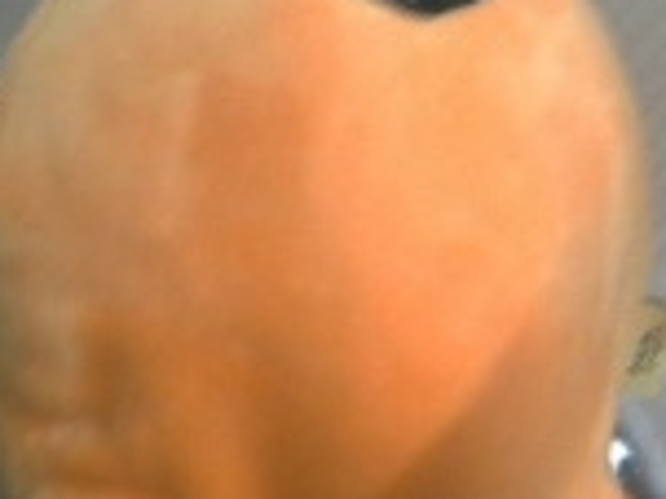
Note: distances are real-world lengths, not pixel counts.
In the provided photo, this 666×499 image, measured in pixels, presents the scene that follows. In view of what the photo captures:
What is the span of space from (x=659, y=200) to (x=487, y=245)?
143mm

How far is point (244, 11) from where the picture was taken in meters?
0.14

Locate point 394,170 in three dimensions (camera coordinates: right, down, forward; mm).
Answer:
(8, -10, 130)

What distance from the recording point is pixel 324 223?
0.417 feet

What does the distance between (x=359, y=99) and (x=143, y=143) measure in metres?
0.03

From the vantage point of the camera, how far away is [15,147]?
0.14 metres

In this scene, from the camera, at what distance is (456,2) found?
0.472ft

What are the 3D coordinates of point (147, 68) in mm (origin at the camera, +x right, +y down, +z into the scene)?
(-27, -26, 138)

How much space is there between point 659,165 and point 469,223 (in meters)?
0.15

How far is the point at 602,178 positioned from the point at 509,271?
0.086ft

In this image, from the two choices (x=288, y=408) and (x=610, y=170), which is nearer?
(x=288, y=408)

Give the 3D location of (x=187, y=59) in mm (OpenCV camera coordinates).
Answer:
(-21, -27, 137)

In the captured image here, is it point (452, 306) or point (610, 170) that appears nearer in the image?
point (452, 306)

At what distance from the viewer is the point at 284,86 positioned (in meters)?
0.13

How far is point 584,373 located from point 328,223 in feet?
0.15

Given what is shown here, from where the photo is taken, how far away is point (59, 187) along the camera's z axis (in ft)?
0.46

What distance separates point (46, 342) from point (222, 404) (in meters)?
0.03

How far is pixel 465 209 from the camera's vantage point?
0.13 meters

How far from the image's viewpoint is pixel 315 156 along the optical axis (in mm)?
129

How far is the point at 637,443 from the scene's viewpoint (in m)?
0.24
